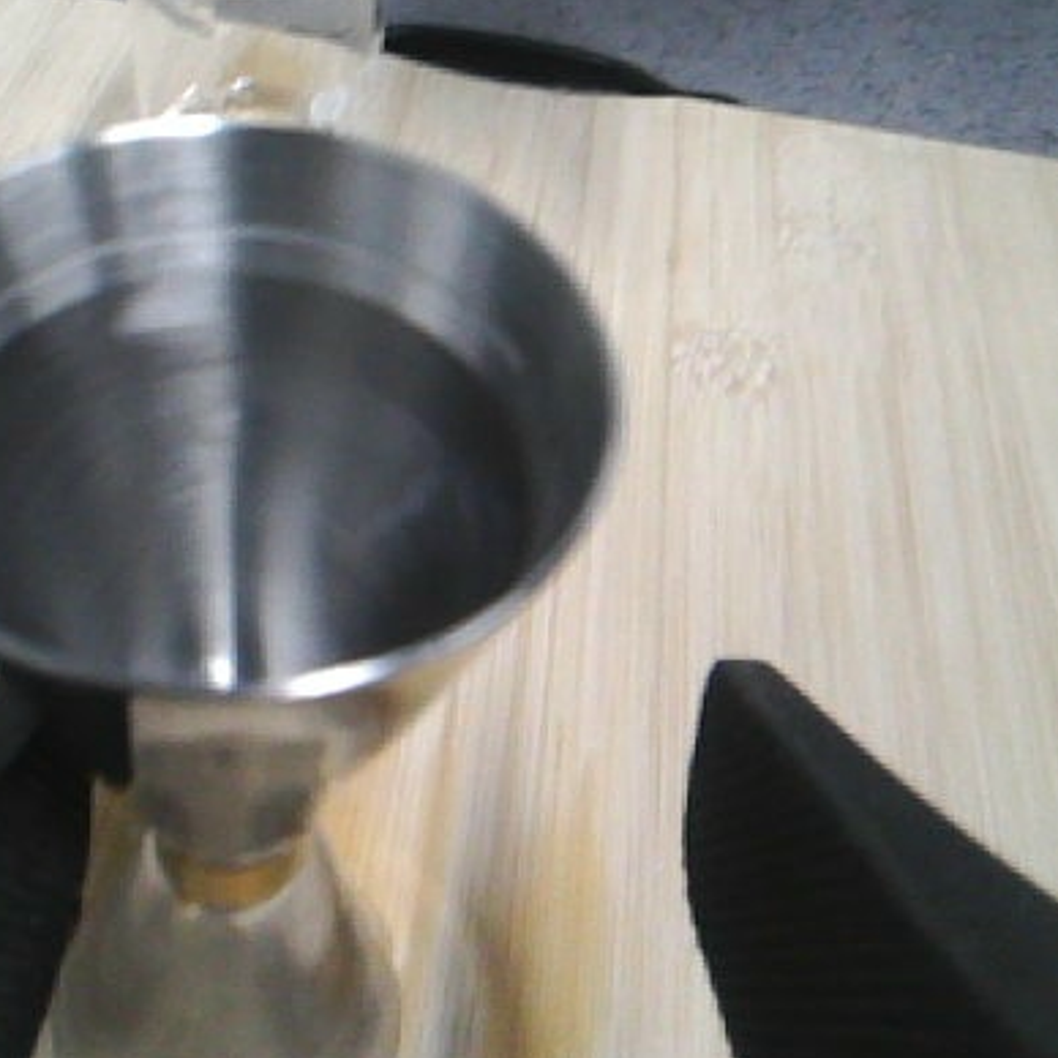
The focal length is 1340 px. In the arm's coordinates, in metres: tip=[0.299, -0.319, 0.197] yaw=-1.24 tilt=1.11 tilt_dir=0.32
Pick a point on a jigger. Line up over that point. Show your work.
Jigger: at (222, 418)
Where the gripper would land: (397, 747)
Error right in the image ≈ -0.016 m
Error up in the image ≈ 0.014 m
Image right, in the arm's axes = (cos(yaw), sin(yaw)) = (cos(-1.24), sin(-1.24)) = (0.325, -0.946)
Image up, in the arm's axes = (-sin(yaw), cos(yaw)) = (0.946, 0.325)
Move = error right · image right + error up · image up = -0.016 · (0.325, -0.946) + 0.014 · (0.946, 0.325) = (0.008, 0.020) m
Target = tip + move = (0.299, -0.319) + (0.008, 0.020) = (0.307, -0.299) m
Distance to move = √(0.008² + 0.020²) = 0.022 m
Lined up before moving (within 0.02 m)? 0.022 ≥ 0.02, so no
